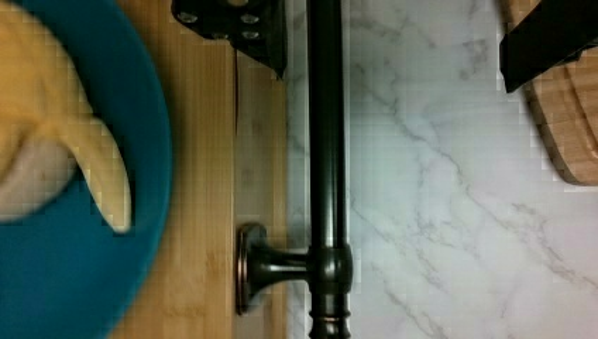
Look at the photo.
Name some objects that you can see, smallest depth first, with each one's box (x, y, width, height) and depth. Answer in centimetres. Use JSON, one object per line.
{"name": "wooden cutting board", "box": [111, 0, 175, 339], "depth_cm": 22.5}
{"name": "blue plate", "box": [0, 0, 172, 339], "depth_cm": 23.1}
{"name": "black metal bar handle", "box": [236, 0, 117, 339], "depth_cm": 25.0}
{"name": "wooden cutting board", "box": [501, 0, 97, 185], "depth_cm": 30.3}

